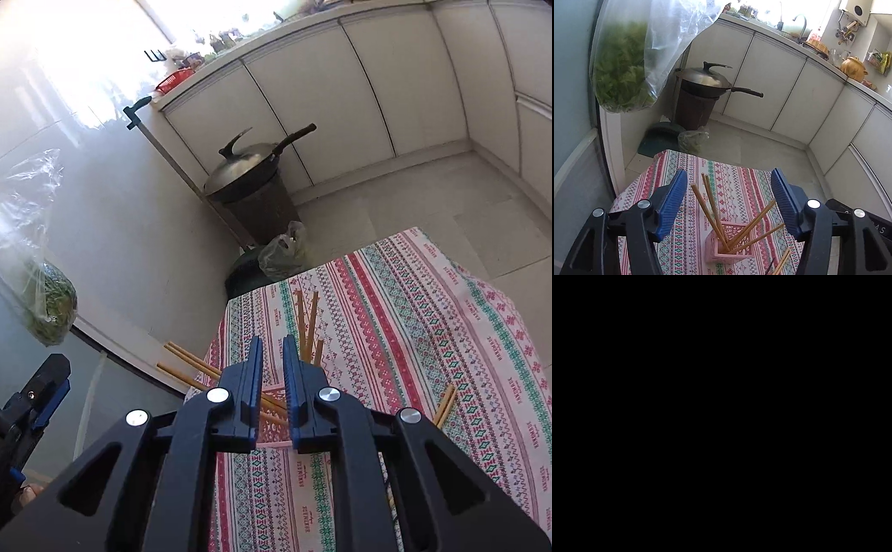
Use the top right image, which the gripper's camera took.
> Work out how far the surface at 725,76 is from the camera's viewpoint. Report lengths in centimeters.
107.5 centimeters
> how far away is the wok located at 708,82 from the camera in this shot
Report lengths in centimeters.
82.1 centimeters
> I'd like to know the distance between the pink lattice holder located at 729,244 and the wok located at 708,82. Report lengths in centimeters.
73.4 centimeters
> What's the distance from my viewpoint to the white cabinets located at 787,89, in centimeters?
108.8 centimeters
> Guess how far the patterned tablecloth located at 741,181 is from the lens. Report lengths in centimeters.
53.4 centimeters
> Relative to the camera, is the surface at 843,43 nearer than the pink lattice holder located at 729,244? Reply YES or NO.
NO
> Estimate, in the real 3D scene, the distance from the white cabinets located at 787,89 to the surface at 725,76. Report lengths in centimeters.
45.1 centimeters
> For this image, is the camera closer to the surface at 724,227 or not, when compared with the surface at 765,148? Reply YES or NO.
YES
